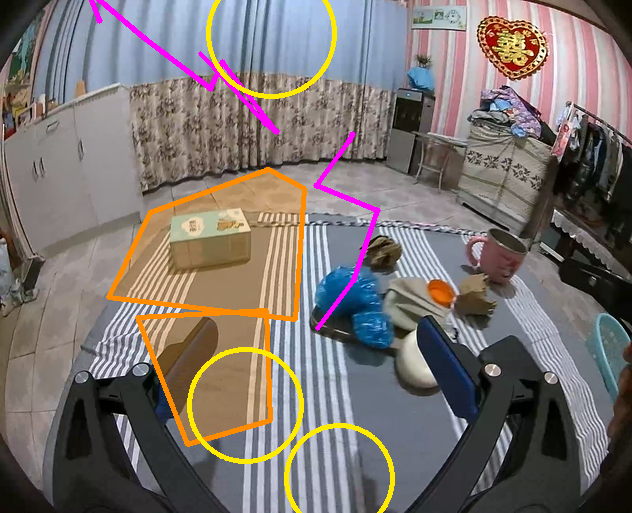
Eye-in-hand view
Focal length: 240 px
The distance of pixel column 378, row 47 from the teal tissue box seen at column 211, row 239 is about 2.98 meters.
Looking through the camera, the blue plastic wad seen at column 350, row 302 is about 0.22 meters away.
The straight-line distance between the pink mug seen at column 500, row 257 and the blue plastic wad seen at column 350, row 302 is 0.25 meters.
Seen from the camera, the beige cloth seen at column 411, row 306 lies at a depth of 0.24 meters.
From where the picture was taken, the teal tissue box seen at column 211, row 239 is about 0.28 meters away.
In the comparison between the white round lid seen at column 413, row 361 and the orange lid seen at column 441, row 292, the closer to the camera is the white round lid.
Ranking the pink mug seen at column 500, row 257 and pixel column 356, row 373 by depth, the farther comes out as the pink mug seen at column 500, row 257.
